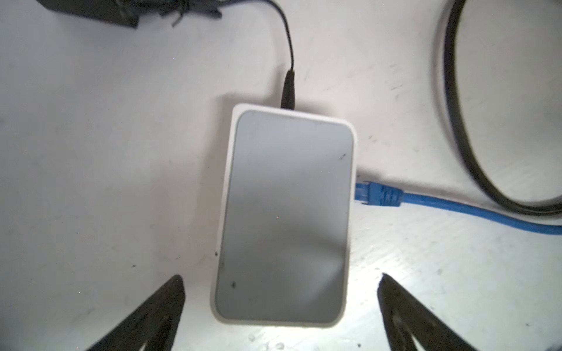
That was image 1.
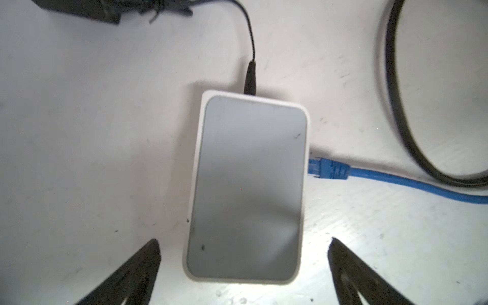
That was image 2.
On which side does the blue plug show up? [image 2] right
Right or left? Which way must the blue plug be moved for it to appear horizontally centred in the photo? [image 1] left
